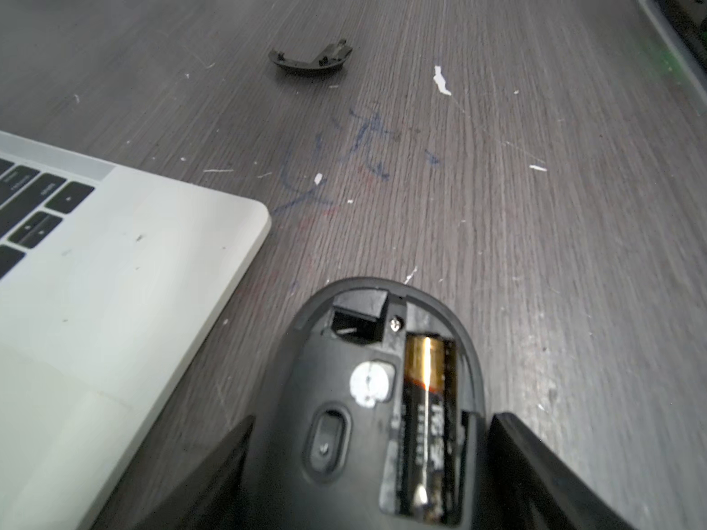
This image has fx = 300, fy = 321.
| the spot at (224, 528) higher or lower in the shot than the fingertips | lower |
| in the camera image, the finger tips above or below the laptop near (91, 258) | below |
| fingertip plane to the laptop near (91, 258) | 2 in |
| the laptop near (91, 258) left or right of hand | left |
